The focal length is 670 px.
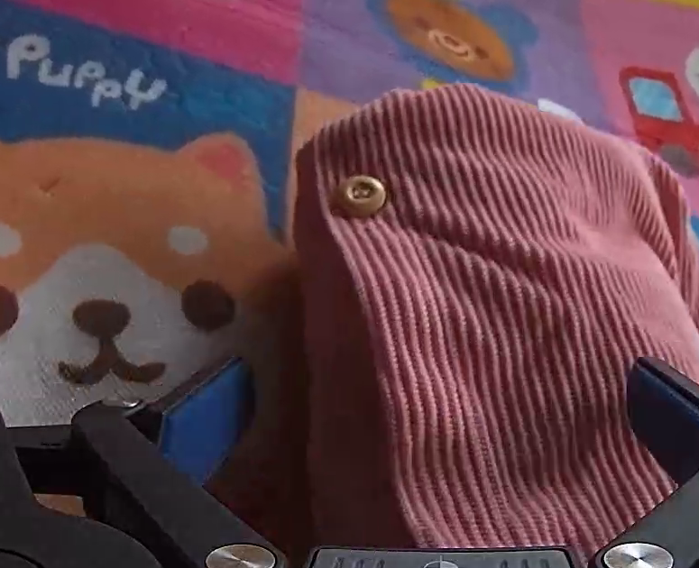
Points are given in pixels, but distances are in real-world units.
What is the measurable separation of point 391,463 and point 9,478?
0.246 ft

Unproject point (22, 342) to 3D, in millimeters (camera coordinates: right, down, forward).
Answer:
(-86, 17, 163)

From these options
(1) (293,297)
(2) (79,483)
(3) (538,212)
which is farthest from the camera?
(1) (293,297)

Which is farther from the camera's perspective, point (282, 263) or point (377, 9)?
point (377, 9)

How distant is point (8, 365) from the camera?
0.157 m

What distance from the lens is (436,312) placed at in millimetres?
143

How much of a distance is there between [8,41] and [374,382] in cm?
19.1

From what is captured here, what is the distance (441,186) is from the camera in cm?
15.9

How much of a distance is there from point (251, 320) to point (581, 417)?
9.9 centimetres

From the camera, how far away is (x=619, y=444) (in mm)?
134

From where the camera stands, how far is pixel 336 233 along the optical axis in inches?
6.10

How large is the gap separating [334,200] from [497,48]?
25.4 cm

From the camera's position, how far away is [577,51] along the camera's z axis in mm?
399

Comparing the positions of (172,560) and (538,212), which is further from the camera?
(538,212)

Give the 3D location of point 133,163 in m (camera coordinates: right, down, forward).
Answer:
(-0.073, -0.038, 0.214)

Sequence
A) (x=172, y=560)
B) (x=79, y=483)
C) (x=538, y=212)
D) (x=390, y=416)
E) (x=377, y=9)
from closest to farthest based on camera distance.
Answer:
1. (x=172, y=560)
2. (x=79, y=483)
3. (x=390, y=416)
4. (x=538, y=212)
5. (x=377, y=9)

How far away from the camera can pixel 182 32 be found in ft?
0.852

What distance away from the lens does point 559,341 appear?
142mm

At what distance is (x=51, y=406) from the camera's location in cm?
15.6

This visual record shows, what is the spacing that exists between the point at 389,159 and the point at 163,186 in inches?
3.38

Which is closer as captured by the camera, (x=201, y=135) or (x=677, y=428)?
(x=677, y=428)

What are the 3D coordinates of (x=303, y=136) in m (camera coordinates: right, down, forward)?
(-0.018, -0.056, 0.252)

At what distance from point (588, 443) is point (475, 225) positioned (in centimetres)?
5.5
